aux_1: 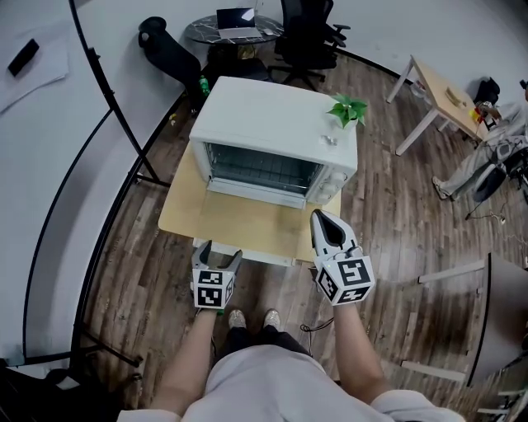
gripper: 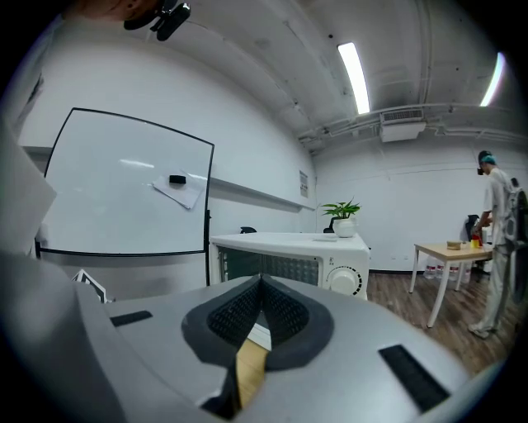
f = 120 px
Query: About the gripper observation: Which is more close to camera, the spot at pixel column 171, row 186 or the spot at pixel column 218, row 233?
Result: spot at pixel column 171, row 186
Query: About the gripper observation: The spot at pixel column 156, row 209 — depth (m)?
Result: 0.63
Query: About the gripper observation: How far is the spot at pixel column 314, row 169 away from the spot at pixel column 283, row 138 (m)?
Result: 1.37
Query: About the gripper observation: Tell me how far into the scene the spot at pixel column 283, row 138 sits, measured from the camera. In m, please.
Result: 2.04
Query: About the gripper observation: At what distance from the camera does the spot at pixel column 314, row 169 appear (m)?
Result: 3.01
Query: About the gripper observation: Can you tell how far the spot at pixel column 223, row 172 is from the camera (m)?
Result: 1.16
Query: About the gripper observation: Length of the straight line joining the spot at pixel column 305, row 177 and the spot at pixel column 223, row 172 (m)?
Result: 1.97
